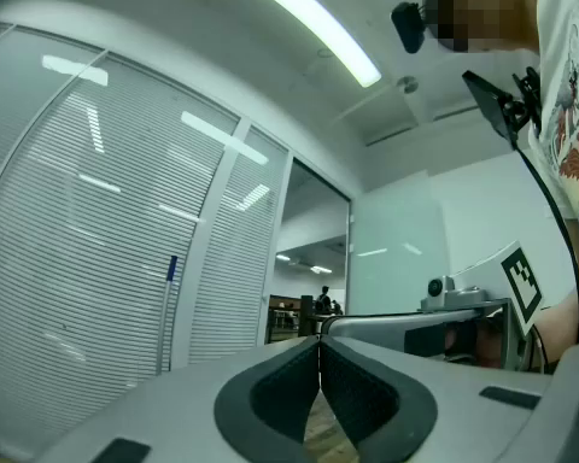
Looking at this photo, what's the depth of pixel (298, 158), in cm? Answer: 166.9 cm.
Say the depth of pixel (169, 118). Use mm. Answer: 1014 mm.
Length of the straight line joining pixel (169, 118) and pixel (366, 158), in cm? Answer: 269.6 cm.
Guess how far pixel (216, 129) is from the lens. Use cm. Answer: 121.9 cm.
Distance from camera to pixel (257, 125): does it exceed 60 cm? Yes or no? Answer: Yes.
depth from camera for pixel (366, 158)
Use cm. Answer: 273.5 cm.
